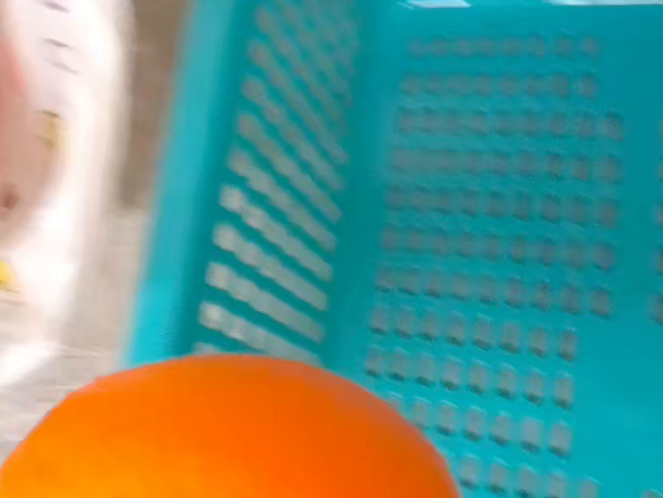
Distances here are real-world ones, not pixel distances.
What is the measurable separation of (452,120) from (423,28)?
0.130 feet

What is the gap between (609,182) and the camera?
0.874 ft

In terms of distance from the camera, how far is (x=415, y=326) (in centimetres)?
25.8

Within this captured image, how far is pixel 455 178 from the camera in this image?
272mm

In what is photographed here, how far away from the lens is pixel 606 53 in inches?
10.97

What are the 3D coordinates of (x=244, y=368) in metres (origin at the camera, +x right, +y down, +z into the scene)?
(-0.009, 0.011, 0.068)

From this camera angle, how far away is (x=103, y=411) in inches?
2.47

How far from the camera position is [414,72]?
286 millimetres

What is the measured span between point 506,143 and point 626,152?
3.9 centimetres

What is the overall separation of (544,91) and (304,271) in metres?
0.114

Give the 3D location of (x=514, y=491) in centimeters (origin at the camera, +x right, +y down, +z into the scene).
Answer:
(5.8, 7.6, 23.9)

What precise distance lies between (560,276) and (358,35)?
4.40 inches

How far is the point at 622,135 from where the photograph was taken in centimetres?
27.0

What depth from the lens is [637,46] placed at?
278mm

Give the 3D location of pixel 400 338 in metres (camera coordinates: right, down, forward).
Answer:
(0.023, 0.031, 0.257)

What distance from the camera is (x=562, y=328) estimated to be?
25.3 cm

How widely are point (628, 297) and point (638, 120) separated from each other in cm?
6.1
